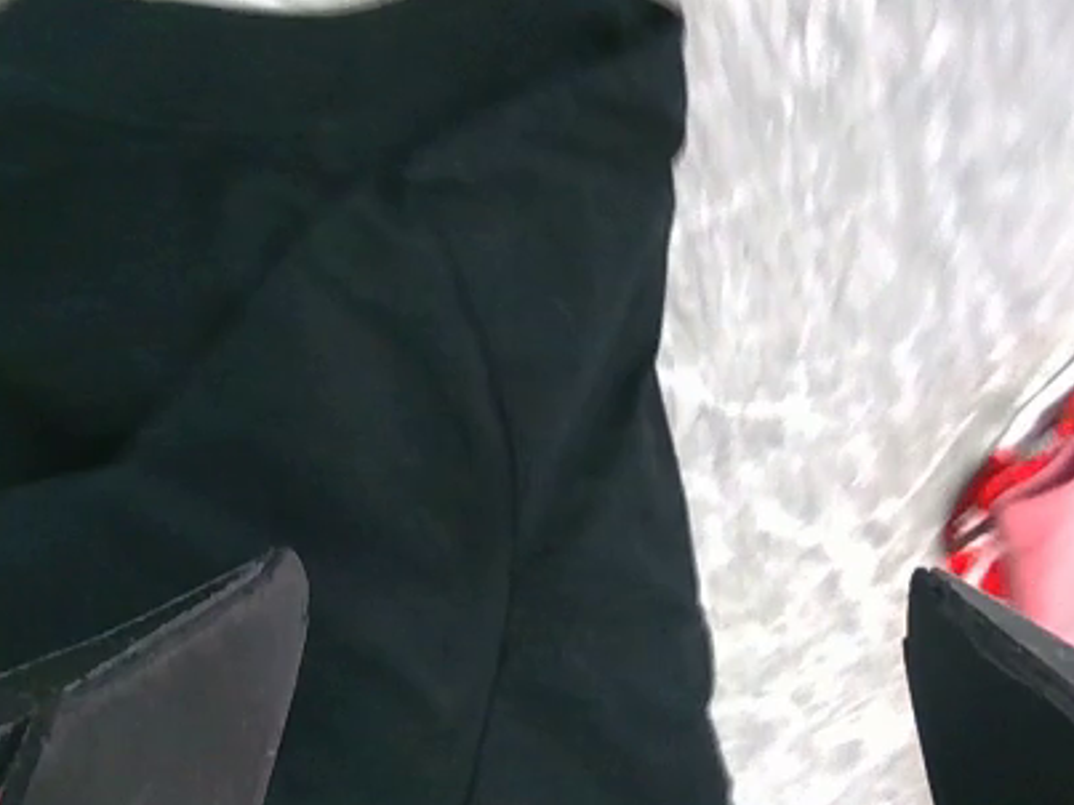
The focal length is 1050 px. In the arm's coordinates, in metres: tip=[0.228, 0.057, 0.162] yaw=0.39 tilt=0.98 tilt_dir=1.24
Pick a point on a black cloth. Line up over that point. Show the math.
Black cloth: at (177, 289)
Going straight down, the gripper lands at: (194, 441)
Gap right in the image ≈ -0.002 m
Gap up in the image ≈ 0.037 m
Image right, in the arm's axes = (cos(yaw), sin(yaw)) = (cos(0.39), sin(0.39)) = (0.925, 0.380)
Image up, in the arm's axes = (-sin(yaw), cos(yaw)) = (-0.380, 0.925)
Move = gap right × image right + gap up × image up = -0.002 × (0.925, 0.380) + 0.037 × (-0.380, 0.925) = (-0.016, 0.033) m
New position = tip + move = (0.228, 0.057) + (-0.016, 0.033) = (0.212, 0.090) m
Length of the move = √((-0.016)² + 0.033²) = 0.037 m
Lined up before moving (within 0.02 m)? 0.037 ≥ 0.02, so no
